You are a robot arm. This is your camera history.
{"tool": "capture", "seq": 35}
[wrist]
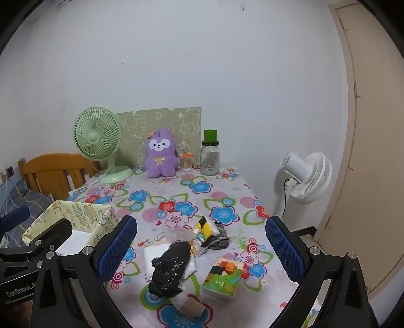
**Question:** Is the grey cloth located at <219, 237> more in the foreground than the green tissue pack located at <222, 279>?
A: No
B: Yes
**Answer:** A

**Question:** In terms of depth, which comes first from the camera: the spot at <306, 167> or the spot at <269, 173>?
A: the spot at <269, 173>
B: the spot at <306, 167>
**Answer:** B

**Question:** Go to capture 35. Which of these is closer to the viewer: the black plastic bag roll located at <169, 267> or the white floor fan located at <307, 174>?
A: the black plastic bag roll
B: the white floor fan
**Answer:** A

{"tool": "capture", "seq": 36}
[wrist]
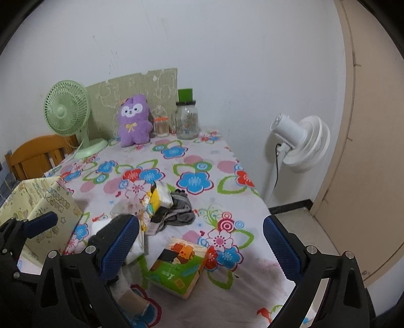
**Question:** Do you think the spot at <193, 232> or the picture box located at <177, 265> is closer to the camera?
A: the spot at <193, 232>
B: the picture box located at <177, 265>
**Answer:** B

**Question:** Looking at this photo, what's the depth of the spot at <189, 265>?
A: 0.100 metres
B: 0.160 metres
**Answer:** B

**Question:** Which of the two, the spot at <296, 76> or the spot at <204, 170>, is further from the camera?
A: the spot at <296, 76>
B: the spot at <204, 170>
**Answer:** A

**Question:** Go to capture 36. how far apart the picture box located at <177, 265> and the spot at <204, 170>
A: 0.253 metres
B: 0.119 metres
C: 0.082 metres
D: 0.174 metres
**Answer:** A

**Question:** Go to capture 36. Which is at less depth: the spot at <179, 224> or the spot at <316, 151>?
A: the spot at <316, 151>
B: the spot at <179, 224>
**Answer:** B

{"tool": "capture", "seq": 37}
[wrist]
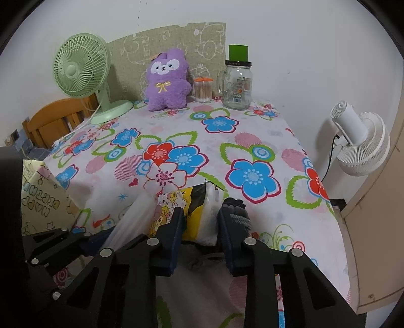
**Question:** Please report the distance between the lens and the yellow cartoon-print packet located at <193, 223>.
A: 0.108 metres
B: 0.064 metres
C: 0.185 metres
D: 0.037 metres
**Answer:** A

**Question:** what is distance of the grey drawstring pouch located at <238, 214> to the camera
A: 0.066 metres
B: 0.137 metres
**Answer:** B

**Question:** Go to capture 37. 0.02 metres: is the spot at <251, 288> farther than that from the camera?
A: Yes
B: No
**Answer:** A

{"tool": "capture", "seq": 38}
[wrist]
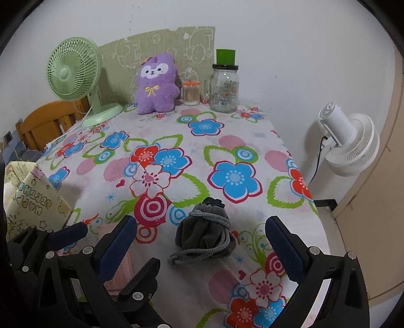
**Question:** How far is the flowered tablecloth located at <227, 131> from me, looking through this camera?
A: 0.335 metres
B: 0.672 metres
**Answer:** A

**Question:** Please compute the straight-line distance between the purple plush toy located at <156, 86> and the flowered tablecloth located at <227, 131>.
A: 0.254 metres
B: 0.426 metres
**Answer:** A

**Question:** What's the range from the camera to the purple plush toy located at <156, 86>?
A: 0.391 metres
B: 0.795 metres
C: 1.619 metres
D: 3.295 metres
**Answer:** A

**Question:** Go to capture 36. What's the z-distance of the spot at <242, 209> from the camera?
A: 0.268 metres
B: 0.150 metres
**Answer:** A

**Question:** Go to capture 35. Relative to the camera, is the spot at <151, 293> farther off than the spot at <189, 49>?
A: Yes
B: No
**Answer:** B

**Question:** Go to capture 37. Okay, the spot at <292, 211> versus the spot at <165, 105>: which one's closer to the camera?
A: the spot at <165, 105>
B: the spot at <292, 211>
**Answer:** B

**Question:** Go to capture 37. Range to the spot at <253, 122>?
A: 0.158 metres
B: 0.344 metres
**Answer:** B

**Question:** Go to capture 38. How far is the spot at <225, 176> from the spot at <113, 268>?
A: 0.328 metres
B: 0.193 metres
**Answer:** B

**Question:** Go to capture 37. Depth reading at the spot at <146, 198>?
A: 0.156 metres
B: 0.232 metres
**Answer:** A

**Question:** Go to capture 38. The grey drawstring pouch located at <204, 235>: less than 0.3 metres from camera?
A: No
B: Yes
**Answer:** B

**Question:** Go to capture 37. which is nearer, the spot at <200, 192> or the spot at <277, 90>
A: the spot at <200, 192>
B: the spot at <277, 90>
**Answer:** A

